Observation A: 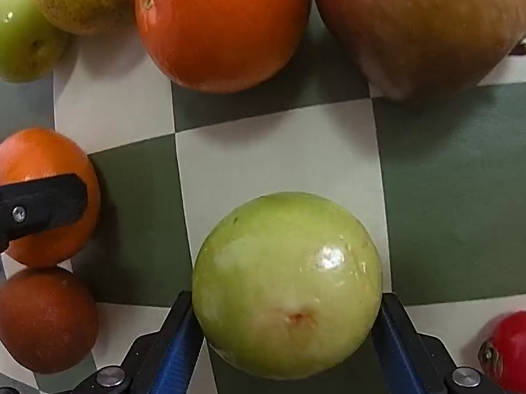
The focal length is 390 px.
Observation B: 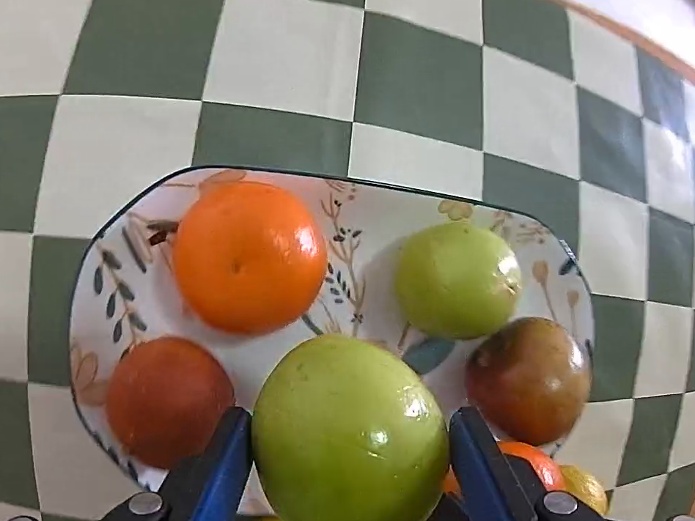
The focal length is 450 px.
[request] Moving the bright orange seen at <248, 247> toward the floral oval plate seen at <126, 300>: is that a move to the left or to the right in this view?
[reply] Left
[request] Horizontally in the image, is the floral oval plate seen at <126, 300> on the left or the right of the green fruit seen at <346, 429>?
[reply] Left
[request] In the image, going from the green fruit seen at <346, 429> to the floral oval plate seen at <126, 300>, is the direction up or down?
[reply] Up
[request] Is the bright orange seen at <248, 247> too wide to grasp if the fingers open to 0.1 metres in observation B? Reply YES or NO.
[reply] NO
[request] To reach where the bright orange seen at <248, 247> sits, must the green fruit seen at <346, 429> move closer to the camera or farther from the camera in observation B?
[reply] Farther
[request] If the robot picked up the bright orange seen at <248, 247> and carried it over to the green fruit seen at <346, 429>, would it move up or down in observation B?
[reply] Down
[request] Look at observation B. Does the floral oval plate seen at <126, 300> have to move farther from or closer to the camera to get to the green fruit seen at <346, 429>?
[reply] Closer
